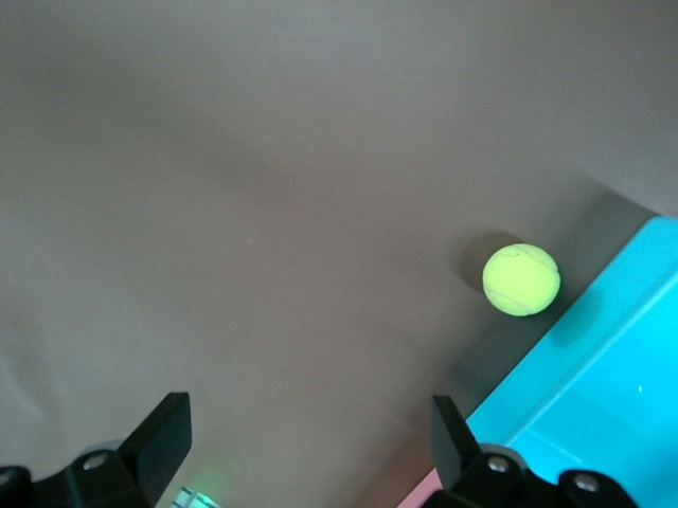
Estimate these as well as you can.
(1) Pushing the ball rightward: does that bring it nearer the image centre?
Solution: no
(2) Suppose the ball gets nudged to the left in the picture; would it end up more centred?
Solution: yes
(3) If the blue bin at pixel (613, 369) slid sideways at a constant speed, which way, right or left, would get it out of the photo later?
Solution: left
